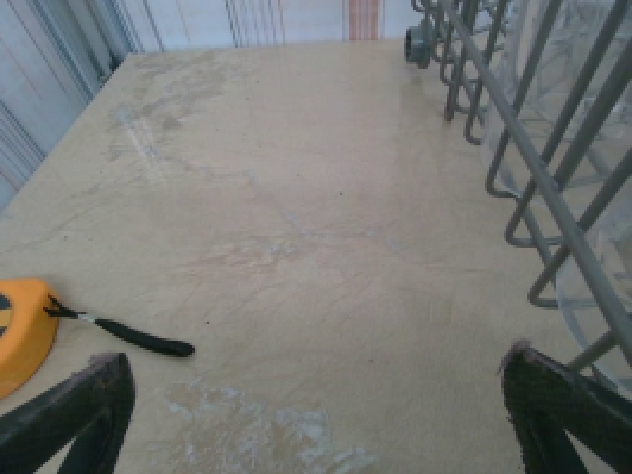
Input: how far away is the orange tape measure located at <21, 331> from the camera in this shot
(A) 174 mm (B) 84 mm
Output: A
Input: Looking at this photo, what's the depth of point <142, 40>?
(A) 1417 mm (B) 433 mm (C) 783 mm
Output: B
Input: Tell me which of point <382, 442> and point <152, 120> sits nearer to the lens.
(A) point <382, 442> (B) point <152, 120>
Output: A
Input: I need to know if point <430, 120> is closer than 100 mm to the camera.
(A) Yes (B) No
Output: B
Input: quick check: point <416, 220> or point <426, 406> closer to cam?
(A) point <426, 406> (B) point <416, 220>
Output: A
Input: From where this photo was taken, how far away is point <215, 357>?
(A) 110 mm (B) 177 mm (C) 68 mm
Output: B
